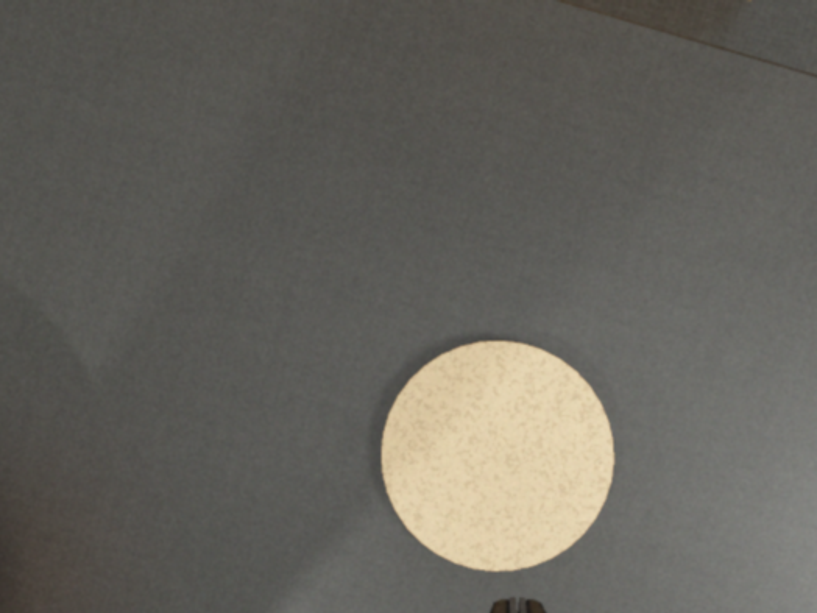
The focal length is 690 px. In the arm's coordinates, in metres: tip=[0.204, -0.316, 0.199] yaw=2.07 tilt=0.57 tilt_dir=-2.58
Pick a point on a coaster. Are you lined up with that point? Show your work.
Coaster: at (498, 456)
Where the gripper would land: (505, 474)
Gap right in the picture ≈ -0.003 m
Gap up in the picture ≈ 0.006 m
Picture right, in the arm's axes = (cos(yaw), sin(yaw)) = (cos(2.07), sin(2.07)) = (-0.479, 0.878)
Picture up, in the arm's axes = (-sin(yaw), cos(yaw)) = (-0.878, -0.479)
Move = gap right · picture right + gap up · picture up = -0.003 · (-0.479, 0.878) + 0.006 · (-0.878, -0.479) = (-0.004, -0.006) m
New position = tip + move = (0.204, -0.316) + (-0.004, -0.006) = (0.200, -0.322) m
Length of the move = √((-0.004)² + (-0.006)²) = 0.007 m
Lined up (within 0.02 m)? 0.007 < 0.02, so yes
